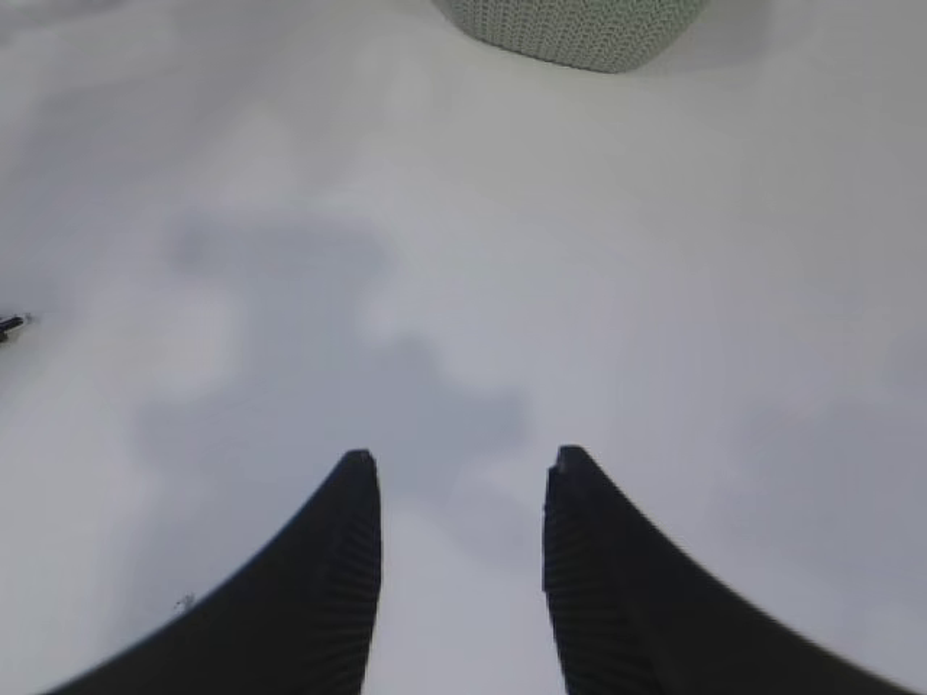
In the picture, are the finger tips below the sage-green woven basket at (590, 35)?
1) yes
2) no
1
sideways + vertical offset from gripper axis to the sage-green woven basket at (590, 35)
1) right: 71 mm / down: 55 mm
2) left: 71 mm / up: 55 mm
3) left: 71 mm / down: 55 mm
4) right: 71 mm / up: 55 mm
4
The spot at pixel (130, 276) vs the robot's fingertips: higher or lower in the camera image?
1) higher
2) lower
1
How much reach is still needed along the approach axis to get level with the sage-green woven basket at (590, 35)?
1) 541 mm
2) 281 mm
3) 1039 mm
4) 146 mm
2
